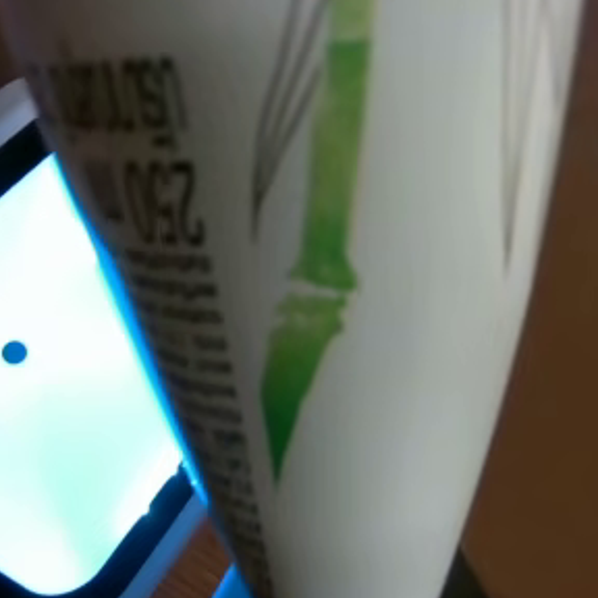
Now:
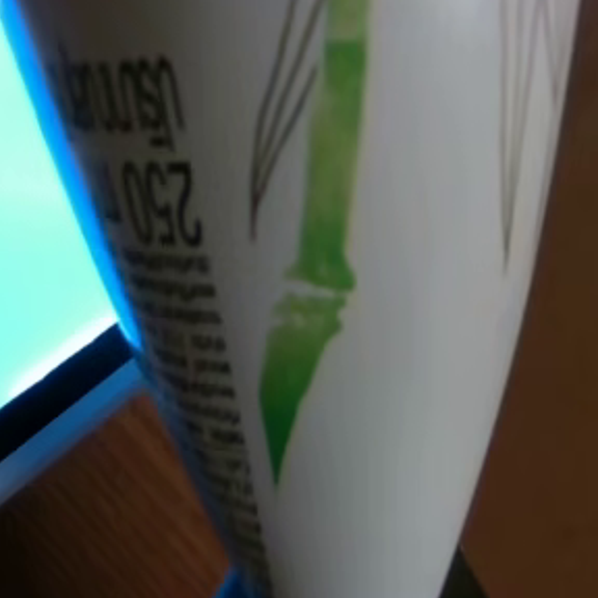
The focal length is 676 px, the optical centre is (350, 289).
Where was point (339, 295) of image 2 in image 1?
moved
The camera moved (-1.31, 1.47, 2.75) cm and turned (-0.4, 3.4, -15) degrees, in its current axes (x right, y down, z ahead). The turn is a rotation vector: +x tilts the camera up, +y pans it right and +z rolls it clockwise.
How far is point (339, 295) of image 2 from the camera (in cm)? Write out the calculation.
Match in image 1: it moved, so can't triangulate
Estimated depth ≈ 5.9 cm
